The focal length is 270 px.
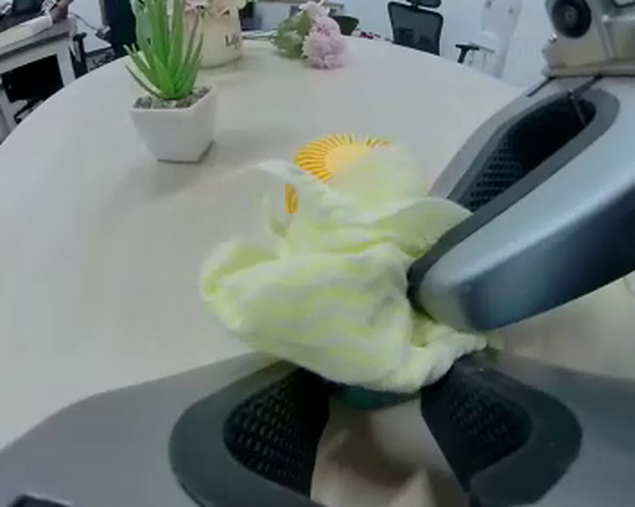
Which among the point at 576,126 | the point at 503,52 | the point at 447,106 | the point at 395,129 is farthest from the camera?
the point at 503,52

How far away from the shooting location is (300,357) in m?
0.076

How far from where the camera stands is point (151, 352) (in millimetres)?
119

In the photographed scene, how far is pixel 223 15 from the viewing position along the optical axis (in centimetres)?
30.6

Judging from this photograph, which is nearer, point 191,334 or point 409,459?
point 409,459

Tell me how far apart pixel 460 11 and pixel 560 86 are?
116.63 inches

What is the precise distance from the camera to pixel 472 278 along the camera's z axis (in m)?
0.072

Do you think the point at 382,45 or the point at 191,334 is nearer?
the point at 191,334

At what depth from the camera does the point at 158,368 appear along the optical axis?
0.115 meters

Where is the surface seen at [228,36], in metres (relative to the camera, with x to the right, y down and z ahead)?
(-0.152, -0.325, 0.343)

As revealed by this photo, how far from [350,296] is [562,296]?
6.5cm

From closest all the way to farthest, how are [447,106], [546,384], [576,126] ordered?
[546,384] → [576,126] → [447,106]

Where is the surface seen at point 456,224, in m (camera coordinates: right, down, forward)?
(0.049, -0.009, 0.089)

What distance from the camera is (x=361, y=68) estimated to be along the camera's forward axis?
41.1 cm

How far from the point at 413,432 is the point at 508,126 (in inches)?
5.49

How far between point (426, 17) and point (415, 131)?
2.458 metres

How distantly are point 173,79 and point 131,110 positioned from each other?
3.5 cm

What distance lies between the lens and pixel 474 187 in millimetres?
95

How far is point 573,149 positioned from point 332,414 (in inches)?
5.27

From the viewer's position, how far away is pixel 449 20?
6.015 ft

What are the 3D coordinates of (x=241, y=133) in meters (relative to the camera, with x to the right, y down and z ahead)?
(-0.072, -0.107, 0.234)

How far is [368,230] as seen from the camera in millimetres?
77

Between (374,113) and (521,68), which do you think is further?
(521,68)
